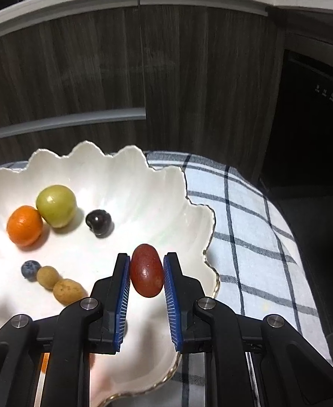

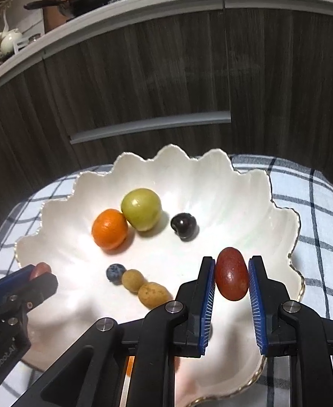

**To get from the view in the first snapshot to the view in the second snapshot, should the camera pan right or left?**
left

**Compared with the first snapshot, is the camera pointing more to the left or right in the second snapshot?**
left

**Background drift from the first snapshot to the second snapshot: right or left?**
right

